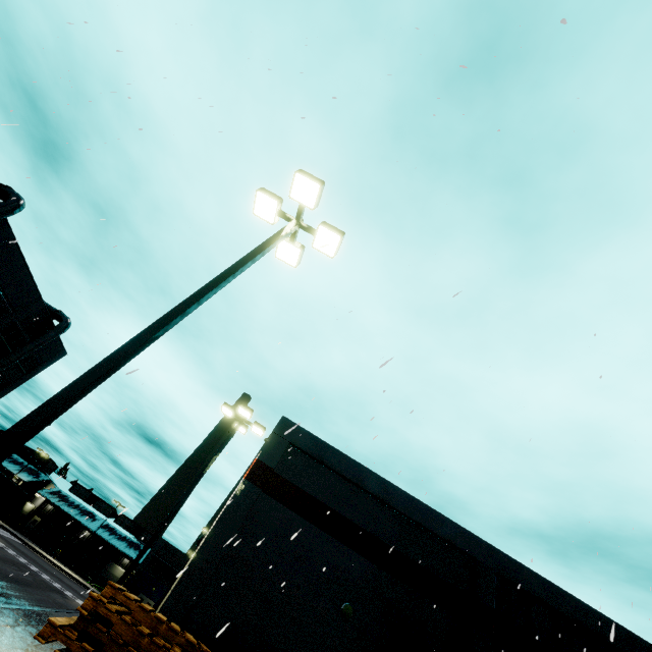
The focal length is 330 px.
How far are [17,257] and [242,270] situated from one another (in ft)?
105

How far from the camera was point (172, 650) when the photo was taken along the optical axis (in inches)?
192

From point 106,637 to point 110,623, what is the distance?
5.08 feet

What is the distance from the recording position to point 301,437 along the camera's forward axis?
633 inches

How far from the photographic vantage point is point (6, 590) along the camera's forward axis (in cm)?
1802

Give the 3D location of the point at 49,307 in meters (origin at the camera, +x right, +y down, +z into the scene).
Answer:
(-28.50, -1.94, 33.59)

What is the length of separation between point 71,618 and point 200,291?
594cm

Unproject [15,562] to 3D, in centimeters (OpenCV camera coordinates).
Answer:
(-2650, 2023, 2784)

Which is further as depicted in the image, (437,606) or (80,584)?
(80,584)

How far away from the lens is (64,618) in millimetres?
5184

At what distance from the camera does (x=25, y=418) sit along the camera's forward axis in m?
3.66

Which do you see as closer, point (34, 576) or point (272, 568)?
point (272, 568)

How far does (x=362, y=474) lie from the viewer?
15.8 m

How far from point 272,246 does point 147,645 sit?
704 centimetres

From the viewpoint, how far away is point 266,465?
14789 mm

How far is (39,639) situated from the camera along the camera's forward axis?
4.48m

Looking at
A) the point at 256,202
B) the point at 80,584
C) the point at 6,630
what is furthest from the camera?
the point at 80,584

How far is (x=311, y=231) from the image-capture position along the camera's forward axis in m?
8.10

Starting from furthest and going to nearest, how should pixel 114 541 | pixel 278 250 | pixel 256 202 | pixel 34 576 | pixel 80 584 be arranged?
pixel 114 541, pixel 80 584, pixel 34 576, pixel 278 250, pixel 256 202

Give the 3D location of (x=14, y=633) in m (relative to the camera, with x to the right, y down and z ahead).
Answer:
(-11.36, 11.21, 11.90)

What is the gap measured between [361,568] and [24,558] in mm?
40579

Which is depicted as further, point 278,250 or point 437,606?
point 437,606

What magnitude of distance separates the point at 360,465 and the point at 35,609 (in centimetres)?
1806
